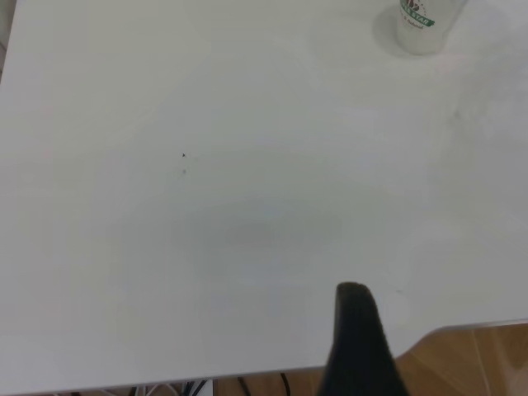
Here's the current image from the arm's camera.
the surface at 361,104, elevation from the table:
0.0 cm
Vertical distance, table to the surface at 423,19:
5.4 cm
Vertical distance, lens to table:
47.6 cm
